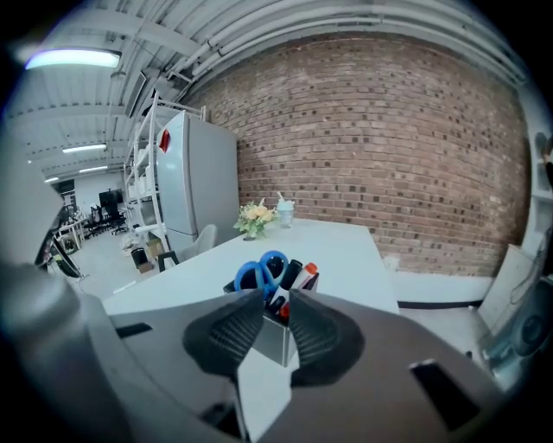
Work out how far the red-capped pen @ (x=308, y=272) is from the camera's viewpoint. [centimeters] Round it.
15 cm
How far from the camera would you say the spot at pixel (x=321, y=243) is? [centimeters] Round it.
53 cm
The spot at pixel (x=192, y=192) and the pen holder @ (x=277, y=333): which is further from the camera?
the spot at pixel (x=192, y=192)
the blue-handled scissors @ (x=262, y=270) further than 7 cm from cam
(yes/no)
yes
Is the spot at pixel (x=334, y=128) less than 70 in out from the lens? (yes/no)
yes
